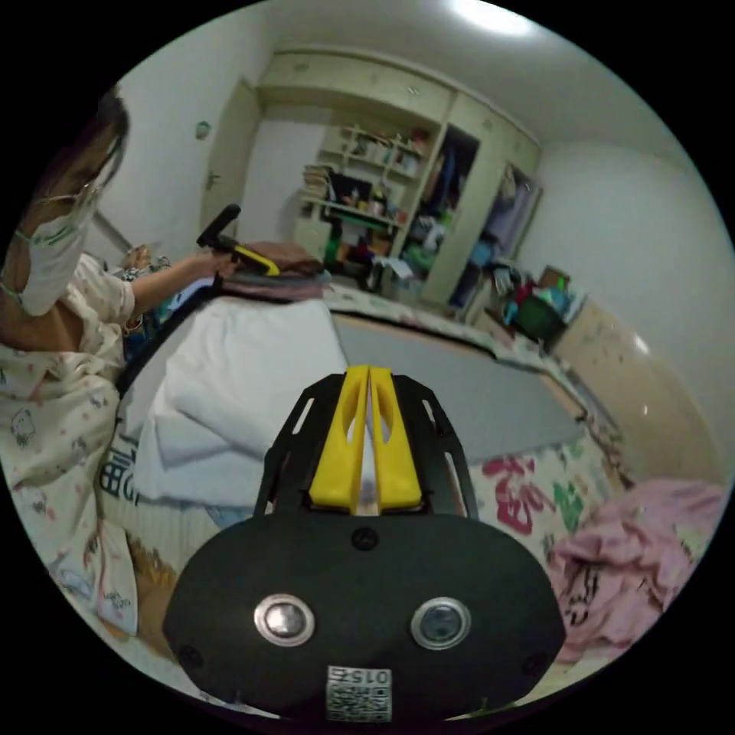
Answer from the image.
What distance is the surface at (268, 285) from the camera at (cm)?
89.4 cm
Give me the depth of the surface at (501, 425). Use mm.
704 mm
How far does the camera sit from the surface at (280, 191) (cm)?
282.1 cm
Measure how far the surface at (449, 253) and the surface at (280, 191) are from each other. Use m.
3.108 m
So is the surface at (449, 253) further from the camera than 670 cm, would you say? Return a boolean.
false
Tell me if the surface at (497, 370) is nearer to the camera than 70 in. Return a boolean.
true
